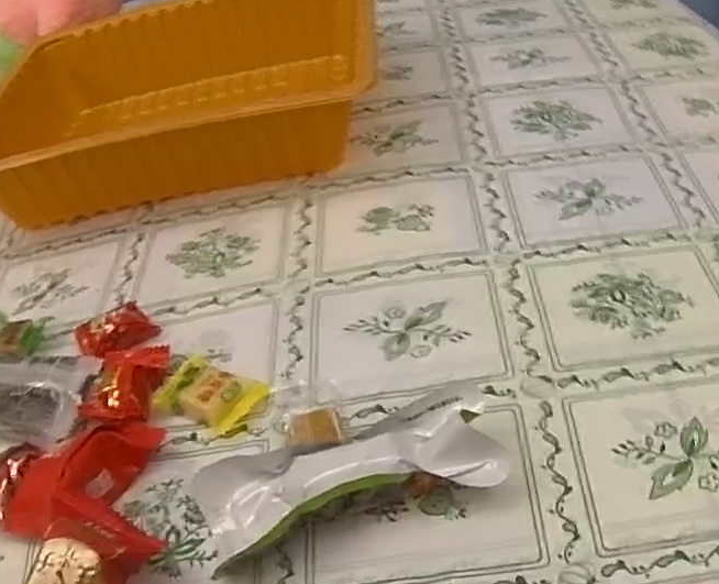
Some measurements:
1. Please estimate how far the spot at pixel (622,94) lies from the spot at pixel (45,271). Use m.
~0.373 m
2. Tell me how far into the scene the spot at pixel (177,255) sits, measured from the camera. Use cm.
~45.0 cm
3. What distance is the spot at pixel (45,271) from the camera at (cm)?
~47.1 cm
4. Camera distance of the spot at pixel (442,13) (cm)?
~65.5 cm
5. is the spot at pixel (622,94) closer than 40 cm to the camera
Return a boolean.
False
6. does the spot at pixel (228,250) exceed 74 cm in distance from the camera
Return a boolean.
False
